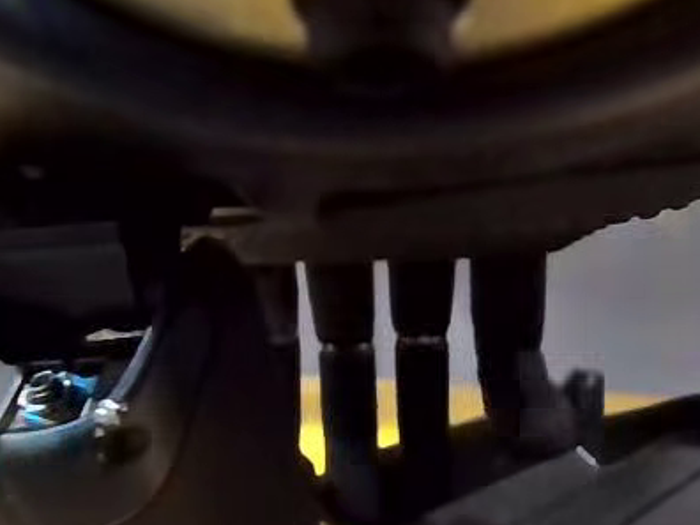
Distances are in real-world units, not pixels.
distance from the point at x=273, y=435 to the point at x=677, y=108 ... 5.0 cm
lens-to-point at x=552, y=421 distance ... 9.2 cm
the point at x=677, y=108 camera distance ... 4.7 cm
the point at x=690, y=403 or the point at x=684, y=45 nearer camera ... the point at x=684, y=45
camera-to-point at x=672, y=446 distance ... 9.8 cm
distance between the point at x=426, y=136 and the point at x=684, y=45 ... 2.0 cm
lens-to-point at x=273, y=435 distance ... 5.9 cm
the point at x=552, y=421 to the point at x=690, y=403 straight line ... 3.9 cm
